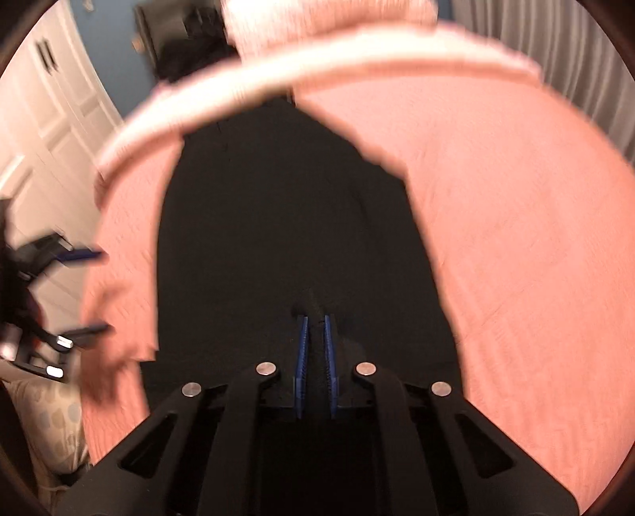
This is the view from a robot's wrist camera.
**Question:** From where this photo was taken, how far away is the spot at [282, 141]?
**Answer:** Estimated at 10.3 in.

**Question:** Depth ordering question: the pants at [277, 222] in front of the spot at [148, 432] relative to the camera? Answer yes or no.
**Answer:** No

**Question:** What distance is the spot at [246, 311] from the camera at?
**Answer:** About 6.3 in.

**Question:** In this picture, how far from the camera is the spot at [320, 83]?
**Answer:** Roughly 15.0 in.

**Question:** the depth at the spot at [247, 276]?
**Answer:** The spot at [247, 276] sits about 6.9 in away.

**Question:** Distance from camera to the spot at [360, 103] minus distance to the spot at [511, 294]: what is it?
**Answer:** Something like 6.5 in.

